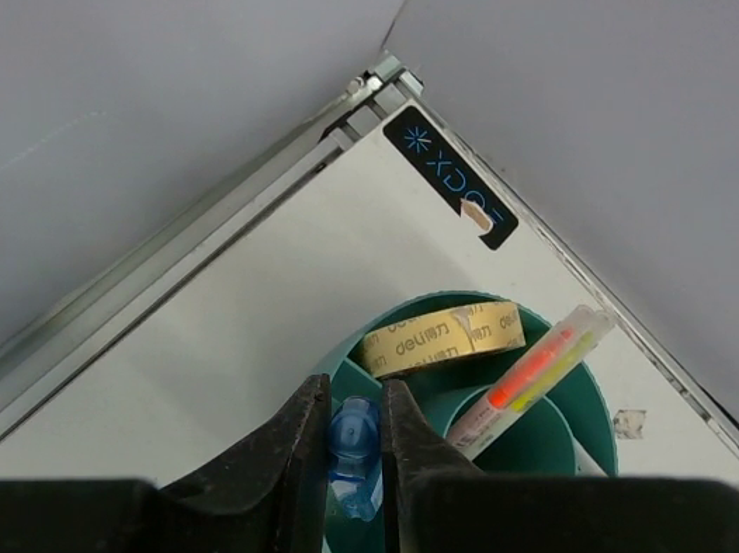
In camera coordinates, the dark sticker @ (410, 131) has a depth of 0.37 m.
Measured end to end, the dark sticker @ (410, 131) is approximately 0.11 m.
